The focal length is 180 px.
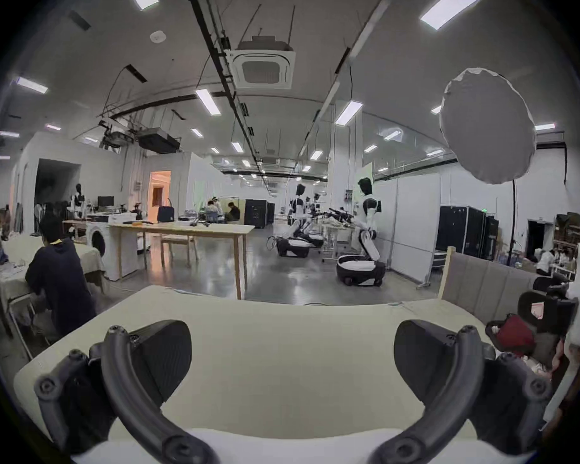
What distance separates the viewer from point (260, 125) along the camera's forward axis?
24.267 feet

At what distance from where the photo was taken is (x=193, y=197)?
6.405 meters

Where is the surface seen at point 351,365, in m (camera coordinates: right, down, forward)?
(0.211, 0.465, 0.489)

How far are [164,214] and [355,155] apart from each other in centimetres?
585.5

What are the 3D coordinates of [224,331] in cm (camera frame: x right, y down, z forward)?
(-27.4, 41.3, 64.9)

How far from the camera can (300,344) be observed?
0.617 metres

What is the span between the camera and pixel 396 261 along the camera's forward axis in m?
2.954

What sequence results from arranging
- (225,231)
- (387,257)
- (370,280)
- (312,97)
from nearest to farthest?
1. (225,231)
2. (370,280)
3. (387,257)
4. (312,97)

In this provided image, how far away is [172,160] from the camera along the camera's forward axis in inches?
225.52

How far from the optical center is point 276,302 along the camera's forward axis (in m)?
1.859

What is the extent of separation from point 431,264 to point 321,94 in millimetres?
5976

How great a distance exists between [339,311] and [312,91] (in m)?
6.458

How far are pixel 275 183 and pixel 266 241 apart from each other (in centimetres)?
368.2

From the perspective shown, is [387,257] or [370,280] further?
[387,257]

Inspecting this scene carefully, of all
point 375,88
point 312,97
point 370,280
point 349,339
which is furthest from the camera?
point 312,97

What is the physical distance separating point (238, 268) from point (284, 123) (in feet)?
24.382

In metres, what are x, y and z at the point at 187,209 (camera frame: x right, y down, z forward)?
(-3.881, -0.862, 6.069)

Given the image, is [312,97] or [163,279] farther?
[312,97]

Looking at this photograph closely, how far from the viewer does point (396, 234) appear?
9.806ft

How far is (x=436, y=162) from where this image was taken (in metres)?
5.870

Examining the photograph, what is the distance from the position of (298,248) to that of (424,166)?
24.821 ft

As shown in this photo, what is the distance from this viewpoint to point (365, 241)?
7.987 feet

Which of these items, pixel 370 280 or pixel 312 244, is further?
pixel 312 244
